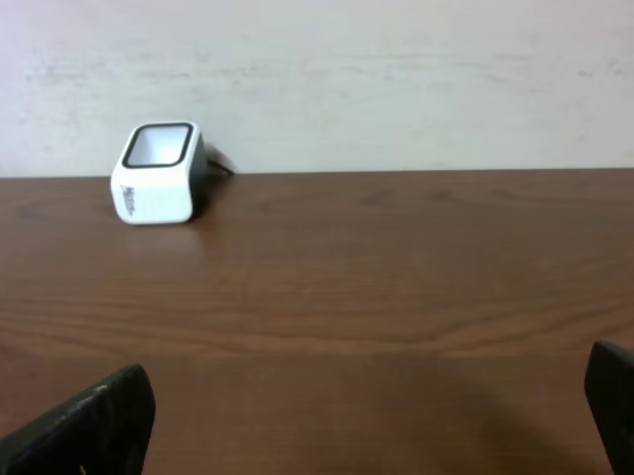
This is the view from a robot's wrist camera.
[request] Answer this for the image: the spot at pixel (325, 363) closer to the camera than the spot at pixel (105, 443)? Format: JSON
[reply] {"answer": false}
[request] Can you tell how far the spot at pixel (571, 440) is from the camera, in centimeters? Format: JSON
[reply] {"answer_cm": 24.4}
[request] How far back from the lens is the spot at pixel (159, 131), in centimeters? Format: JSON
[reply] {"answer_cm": 53.1}
